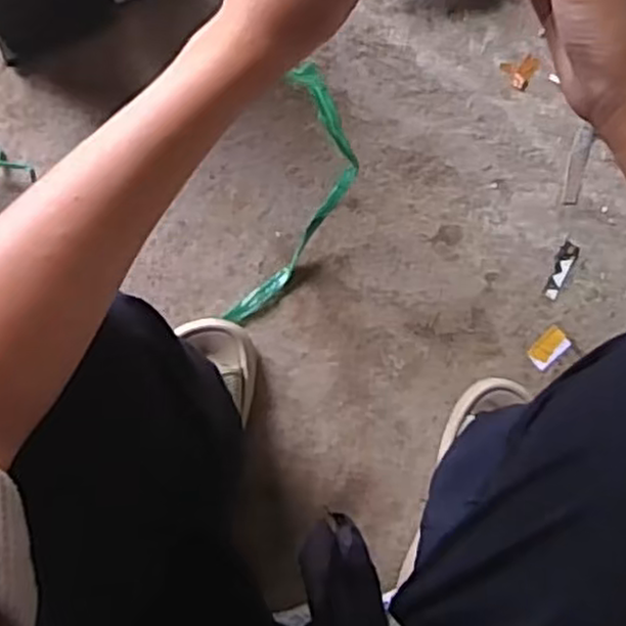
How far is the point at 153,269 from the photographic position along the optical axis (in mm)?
779

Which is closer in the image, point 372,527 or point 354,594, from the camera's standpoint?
point 354,594

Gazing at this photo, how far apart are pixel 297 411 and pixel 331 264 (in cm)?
15.8

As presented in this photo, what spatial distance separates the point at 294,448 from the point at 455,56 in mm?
466

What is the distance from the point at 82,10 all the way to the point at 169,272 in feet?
1.019

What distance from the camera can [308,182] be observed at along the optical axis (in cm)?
80.6

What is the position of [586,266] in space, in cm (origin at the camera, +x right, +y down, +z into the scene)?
(29.6, -5.0, 78.1)

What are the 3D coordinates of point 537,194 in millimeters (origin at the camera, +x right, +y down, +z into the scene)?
(245, -129, 794)

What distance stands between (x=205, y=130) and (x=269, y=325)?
459 millimetres

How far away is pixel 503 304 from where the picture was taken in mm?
774

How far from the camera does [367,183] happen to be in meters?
0.800

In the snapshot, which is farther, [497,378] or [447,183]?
[447,183]

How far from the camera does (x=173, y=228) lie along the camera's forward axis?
79.0cm

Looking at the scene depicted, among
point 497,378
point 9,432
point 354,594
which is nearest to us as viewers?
point 9,432

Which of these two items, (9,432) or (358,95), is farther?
(358,95)

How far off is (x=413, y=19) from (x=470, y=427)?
459 mm

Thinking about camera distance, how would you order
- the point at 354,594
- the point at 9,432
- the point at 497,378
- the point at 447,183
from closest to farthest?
the point at 9,432, the point at 354,594, the point at 497,378, the point at 447,183

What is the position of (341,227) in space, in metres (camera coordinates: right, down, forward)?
(0.031, -0.091, 0.795)

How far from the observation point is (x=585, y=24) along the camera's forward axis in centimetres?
31.4

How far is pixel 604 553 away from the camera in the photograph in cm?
38.1

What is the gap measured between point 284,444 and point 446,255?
263 millimetres

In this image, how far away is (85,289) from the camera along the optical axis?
308mm

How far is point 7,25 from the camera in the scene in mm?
794
